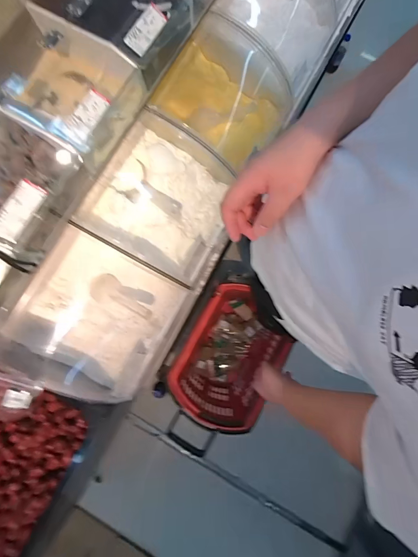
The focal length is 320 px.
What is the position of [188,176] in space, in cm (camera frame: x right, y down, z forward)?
(-5.2, -27.1, 80.8)

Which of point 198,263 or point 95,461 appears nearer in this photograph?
point 198,263

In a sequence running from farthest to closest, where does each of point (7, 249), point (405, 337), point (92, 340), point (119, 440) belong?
1. point (119, 440)
2. point (92, 340)
3. point (7, 249)
4. point (405, 337)

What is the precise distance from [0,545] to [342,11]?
1.520m

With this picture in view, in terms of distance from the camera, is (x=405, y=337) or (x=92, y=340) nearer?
(x=405, y=337)

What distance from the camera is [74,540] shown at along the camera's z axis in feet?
4.793

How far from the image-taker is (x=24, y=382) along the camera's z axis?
57.5cm

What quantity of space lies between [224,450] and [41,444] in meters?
0.966

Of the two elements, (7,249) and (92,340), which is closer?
(7,249)

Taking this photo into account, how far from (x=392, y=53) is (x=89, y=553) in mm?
1893

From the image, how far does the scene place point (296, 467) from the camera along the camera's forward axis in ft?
4.672

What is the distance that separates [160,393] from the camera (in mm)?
1320

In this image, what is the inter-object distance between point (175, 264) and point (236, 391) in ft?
2.576

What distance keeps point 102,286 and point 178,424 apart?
58.8cm

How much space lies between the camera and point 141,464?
166.3 cm

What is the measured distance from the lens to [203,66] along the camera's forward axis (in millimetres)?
863

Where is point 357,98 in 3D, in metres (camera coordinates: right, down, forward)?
(0.163, -0.198, 0.326)

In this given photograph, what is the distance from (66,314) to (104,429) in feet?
3.152

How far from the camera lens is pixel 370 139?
0.270 metres

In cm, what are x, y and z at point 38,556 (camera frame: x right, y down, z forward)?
(-61.3, 97.4, 135.2)

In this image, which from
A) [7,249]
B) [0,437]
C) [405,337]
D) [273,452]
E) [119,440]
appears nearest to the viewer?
[405,337]

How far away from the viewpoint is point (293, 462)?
55.83 inches

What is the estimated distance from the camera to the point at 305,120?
334 millimetres
